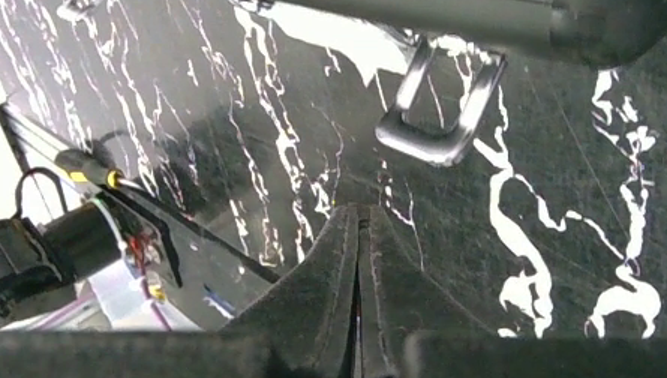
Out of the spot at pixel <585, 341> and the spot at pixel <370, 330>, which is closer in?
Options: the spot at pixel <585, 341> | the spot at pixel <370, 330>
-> the spot at pixel <585, 341>
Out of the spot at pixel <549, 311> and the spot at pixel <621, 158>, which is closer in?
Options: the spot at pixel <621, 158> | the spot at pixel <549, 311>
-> the spot at pixel <621, 158>
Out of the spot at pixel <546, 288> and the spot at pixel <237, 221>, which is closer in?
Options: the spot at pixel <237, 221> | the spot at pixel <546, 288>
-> the spot at pixel <546, 288>
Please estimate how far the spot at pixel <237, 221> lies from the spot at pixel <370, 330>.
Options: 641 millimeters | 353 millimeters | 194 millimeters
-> 353 millimeters
